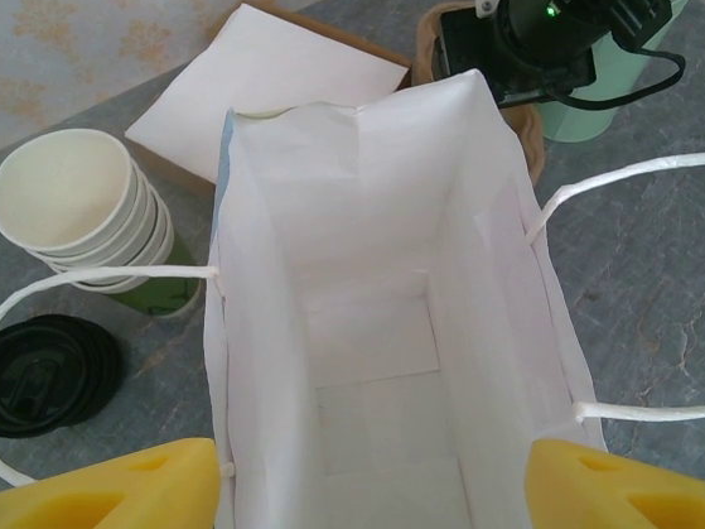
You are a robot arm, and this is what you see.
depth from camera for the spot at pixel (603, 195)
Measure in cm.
The depth is 48.2 centimetres.
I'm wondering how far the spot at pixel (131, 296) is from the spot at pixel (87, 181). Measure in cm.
My estimate is 10.0 centimetres.
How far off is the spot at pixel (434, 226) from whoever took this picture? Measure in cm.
31.7 centimetres from the camera.
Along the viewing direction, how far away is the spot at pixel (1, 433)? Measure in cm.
Its depth is about 36.0 centimetres.
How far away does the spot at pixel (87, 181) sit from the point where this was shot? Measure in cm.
It's roughly 32.0 centimetres from the lens.
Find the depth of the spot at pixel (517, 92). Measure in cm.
Its depth is about 34.2 centimetres.
